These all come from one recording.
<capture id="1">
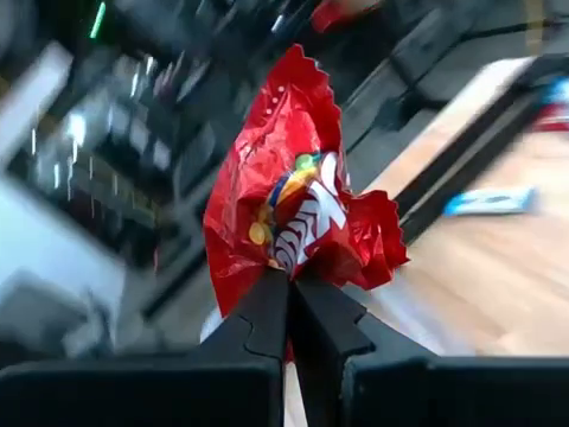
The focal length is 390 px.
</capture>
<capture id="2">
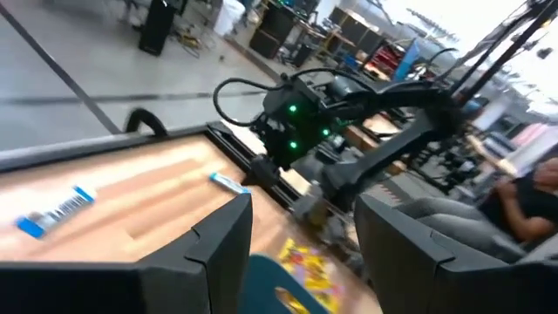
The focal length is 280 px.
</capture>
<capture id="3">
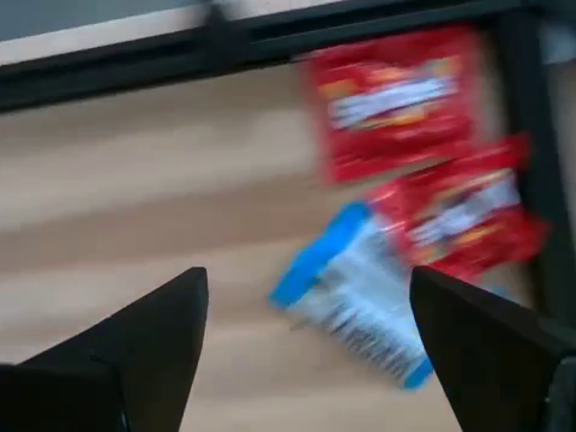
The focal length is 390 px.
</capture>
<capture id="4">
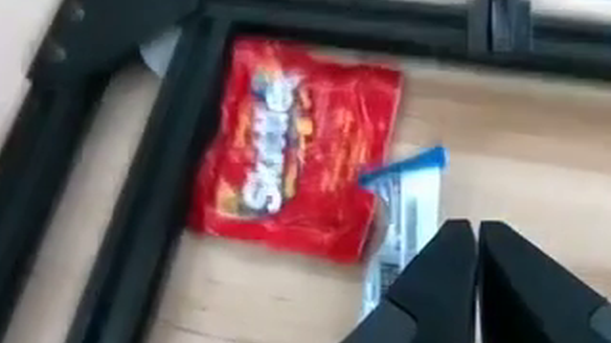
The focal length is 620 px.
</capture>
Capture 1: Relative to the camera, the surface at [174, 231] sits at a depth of 107.8 cm.
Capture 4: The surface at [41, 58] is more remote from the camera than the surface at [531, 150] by 3.9 cm.
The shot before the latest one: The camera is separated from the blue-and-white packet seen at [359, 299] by 20.9 cm.
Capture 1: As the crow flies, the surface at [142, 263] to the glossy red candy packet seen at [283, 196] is 109.5 cm.
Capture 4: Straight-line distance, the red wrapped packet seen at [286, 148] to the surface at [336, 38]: 5.0 cm.
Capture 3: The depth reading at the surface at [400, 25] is 20.1 cm.
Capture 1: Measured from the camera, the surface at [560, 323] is 33.0 cm away.
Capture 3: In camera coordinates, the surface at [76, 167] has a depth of 22.4 cm.
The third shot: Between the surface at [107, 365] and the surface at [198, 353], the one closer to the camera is the surface at [107, 365].
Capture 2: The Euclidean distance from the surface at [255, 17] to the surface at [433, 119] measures 557.3 cm.
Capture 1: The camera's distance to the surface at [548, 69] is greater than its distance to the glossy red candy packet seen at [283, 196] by 41.9 cm.
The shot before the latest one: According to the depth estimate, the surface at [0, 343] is 22.6 cm from the camera.
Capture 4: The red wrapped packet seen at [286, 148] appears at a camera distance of 24.9 cm.
